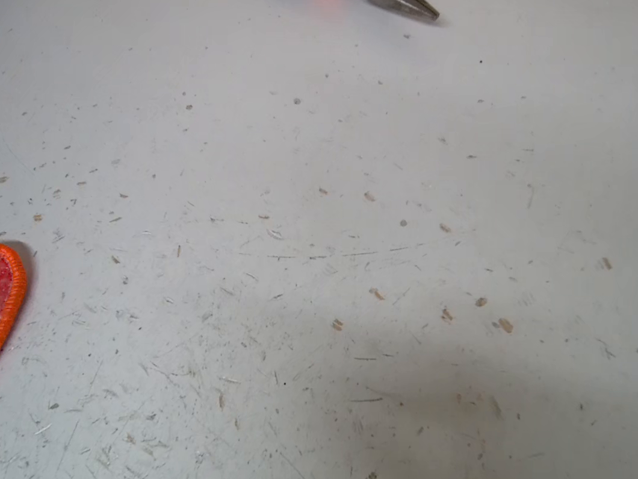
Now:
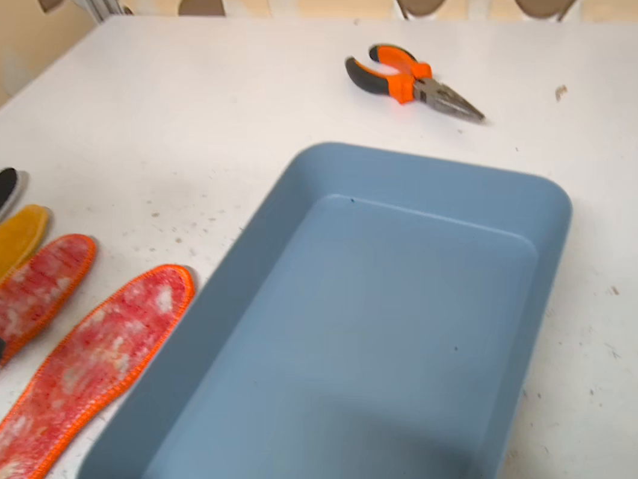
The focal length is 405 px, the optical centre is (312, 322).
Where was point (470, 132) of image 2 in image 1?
[420, 37]
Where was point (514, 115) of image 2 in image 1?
[475, 11]
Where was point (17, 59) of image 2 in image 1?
out of view
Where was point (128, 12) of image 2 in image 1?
out of view
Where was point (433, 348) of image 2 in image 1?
[384, 361]
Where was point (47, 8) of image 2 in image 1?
out of view
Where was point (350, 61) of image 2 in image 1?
out of view
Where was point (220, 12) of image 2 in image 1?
out of view
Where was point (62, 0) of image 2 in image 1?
out of view
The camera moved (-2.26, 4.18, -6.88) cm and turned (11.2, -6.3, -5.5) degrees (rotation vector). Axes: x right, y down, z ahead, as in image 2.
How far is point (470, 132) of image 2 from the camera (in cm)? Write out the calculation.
Same point in image 1: (420, 37)
Lens distortion: small, but non-square pixels can throw off triangulation
Depth ≈ 34.0 cm
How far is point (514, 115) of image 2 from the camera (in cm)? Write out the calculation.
Same point in image 1: (475, 11)
Lens distortion: small, but non-square pixels can throw off triangulation
Depth ≈ 34.0 cm
